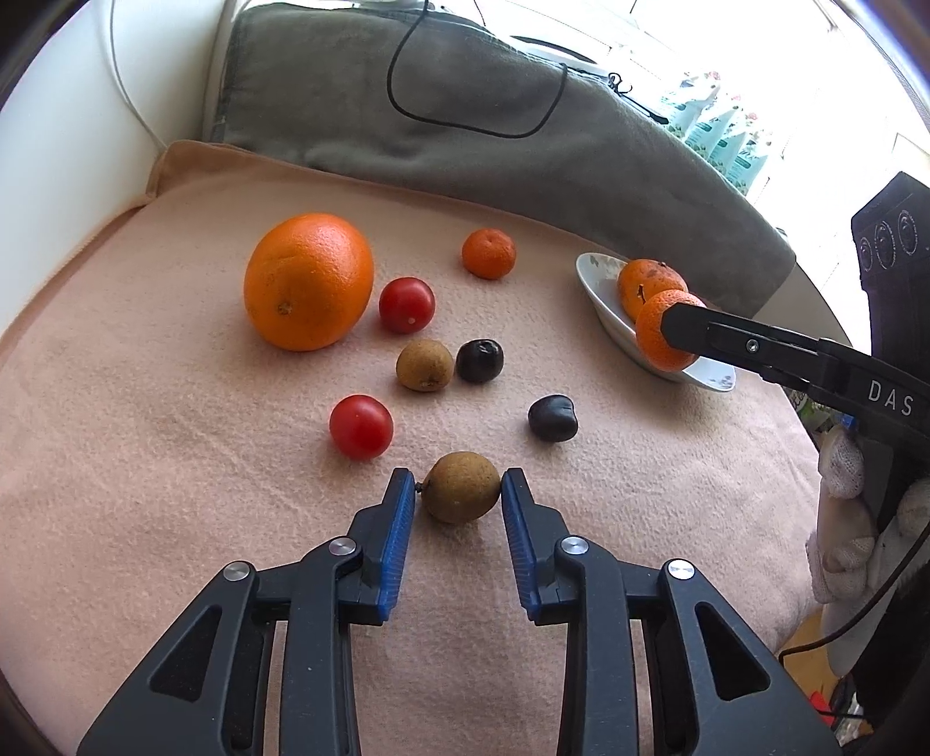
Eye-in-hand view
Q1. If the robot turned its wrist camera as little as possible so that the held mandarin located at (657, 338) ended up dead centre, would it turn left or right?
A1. right

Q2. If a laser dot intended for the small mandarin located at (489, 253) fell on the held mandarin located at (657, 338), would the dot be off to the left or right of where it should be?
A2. right

